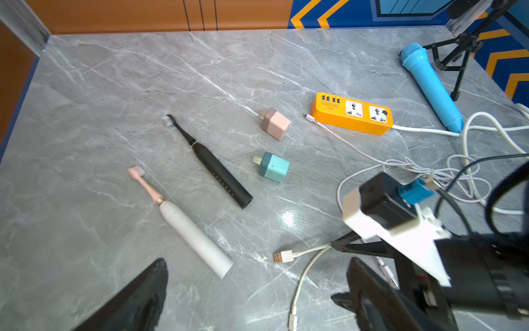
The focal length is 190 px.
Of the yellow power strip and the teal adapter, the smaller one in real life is the teal adapter.
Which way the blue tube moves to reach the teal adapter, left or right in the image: left.
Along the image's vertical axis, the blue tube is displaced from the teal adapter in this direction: up.
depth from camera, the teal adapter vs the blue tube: closer
